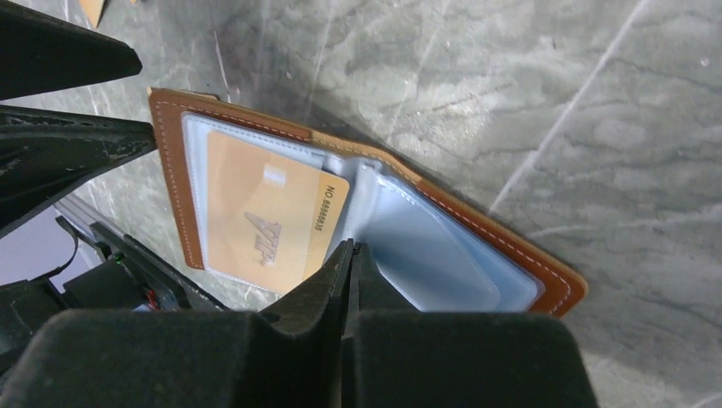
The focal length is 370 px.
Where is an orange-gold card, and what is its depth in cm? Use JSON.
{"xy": [274, 214], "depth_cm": 15.0}
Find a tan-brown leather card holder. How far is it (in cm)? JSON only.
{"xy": [563, 291], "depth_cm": 10.9}
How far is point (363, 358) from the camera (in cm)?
3.1
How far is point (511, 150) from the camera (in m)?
0.10
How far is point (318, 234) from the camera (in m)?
0.15
